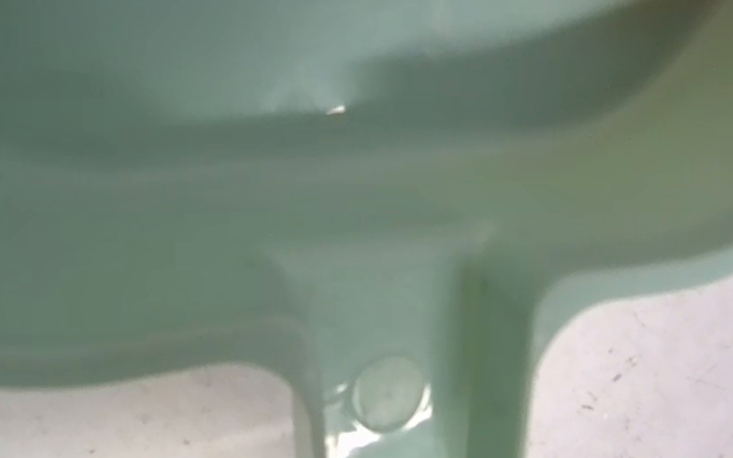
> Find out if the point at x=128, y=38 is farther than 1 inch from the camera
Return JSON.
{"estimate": true}
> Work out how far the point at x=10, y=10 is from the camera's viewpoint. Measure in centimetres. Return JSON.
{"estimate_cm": 7.3}
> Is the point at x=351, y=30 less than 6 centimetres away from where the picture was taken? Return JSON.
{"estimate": false}
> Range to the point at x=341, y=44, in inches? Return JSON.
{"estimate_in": 3.3}
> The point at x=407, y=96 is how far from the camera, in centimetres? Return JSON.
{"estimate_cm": 8.8}
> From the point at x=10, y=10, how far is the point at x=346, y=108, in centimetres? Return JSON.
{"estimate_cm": 4.3}
